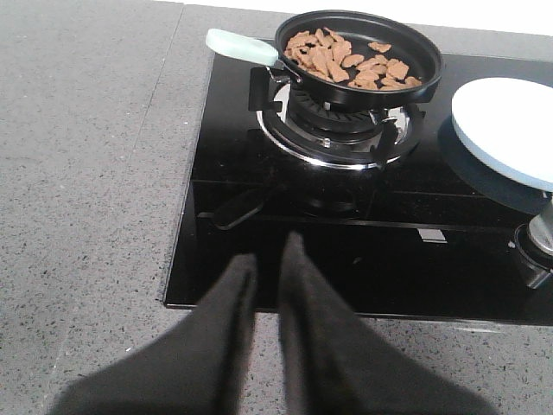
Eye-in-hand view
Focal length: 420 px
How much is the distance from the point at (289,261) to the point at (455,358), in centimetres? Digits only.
23.5
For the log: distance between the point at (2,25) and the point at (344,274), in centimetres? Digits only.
55.3
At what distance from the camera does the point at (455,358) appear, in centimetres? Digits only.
29.7
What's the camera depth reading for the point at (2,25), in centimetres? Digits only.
56.3
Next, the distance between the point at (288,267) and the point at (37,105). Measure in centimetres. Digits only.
43.6
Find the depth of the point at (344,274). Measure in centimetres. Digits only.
33.3
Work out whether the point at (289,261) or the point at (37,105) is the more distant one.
point at (37,105)
